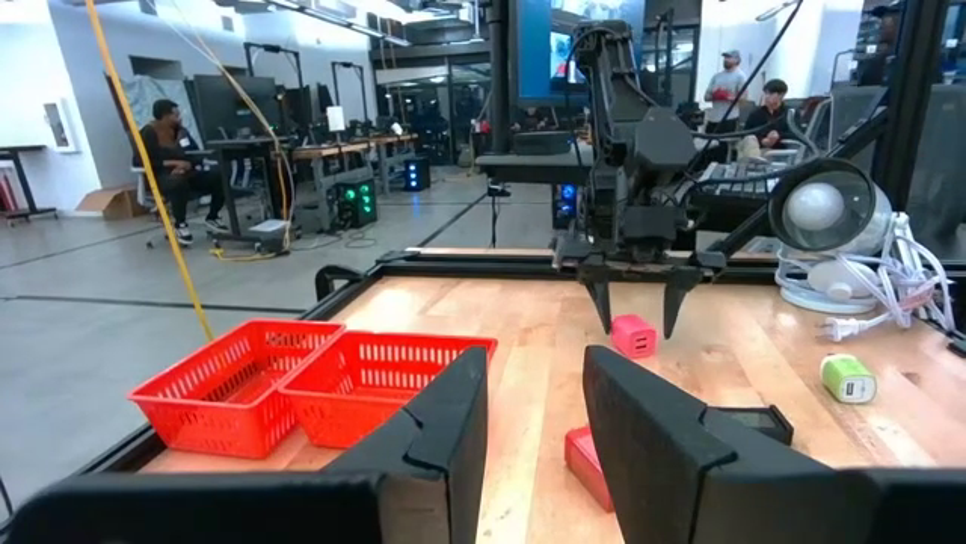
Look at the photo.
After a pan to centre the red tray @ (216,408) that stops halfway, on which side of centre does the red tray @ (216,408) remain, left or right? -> left
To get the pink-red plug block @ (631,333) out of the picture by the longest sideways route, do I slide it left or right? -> left
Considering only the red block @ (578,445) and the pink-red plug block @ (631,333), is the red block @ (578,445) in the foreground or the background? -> the foreground
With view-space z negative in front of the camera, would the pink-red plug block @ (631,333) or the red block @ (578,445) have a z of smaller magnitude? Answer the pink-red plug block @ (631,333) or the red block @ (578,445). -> the red block
